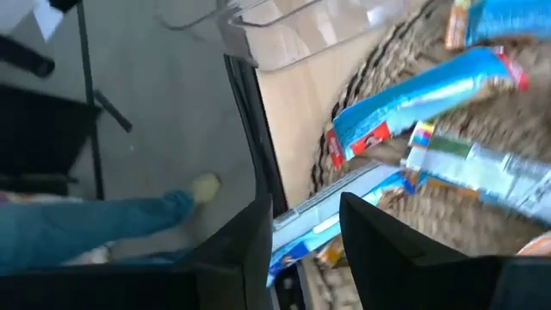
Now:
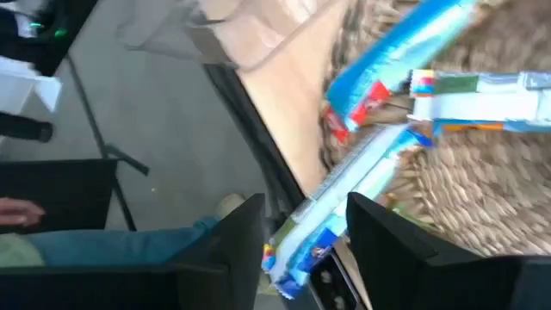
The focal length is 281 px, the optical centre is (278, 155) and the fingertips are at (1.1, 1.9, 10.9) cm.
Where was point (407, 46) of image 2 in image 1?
[418, 99]
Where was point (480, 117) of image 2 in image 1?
[461, 181]
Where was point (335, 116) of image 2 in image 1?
[337, 141]
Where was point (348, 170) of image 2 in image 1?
[336, 194]
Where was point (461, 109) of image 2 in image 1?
[448, 169]
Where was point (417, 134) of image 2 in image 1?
[405, 180]
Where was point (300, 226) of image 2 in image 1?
[278, 233]
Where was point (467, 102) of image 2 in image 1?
[455, 165]
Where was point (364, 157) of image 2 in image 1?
[354, 187]
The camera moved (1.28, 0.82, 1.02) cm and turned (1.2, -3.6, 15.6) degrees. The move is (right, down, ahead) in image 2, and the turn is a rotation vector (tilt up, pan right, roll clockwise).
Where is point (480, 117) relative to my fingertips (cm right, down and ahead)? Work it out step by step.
Match in image 1: (461, 181)
Lens distortion: small
Without the rotation = (461, 181) rotated by (-1.2, 3.6, -15.6) degrees = (488, 133)
Parallax in y = 133 - 117 = 16 px
Pixels from centre = 133 - 155 = -22 px
Depth = (focal length * move down - pixels from centre * move ahead) / parallax = (281 * 0.82 - (-22) * 1.02) / 16 = (230.42 - (-22.44)) / 16 = 252.86 / 16 = 15.8 cm
Right of the camera ~ 11.5 cm
Down from the camera ~ -2.2 cm
From the fingertips = (right, down, depth) - fingertips = (11.5, -2.2, 15.8) - (1.1, 1.9, 10.9) = (10.4, -4.1, 4.9) cm
Would closing now pinch that exact spot? no
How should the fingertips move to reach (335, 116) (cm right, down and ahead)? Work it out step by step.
Match in image 1: (337, 141)
Lens distortion: small
Without the rotation = (337, 141) rotated by (-1.2, 3.6, -15.6) degrees = (350, 129)
Parallax in x = 350 - 335 = 15 px
Pixels from centre = 350 - 278 = 72 px
Depth = (focal length * move right - pixels from centre * move ahead) / parallax = (281 * 1.28 - 72 * 1.02) / 15 = (359.68 - 73.44) / 15 = 286.24 / 15 = 19.1 cm
Right of the camera = (x - centre x) * depth / focal length = (335 - 278) * 19.1 / 281 = 3.9 cm
Down from the camera = (y - centre y) * depth / focal length = (116 - 155) * 19.1 / 281 = -2.7 cm
From the fingertips = (right, down, depth) - fingertips = (3.9, -2.7, 19.1) - (1.1, 1.9, 10.9) = (2.8, -4.6, 8.2) cm
Would closing now pinch that exact spot? no
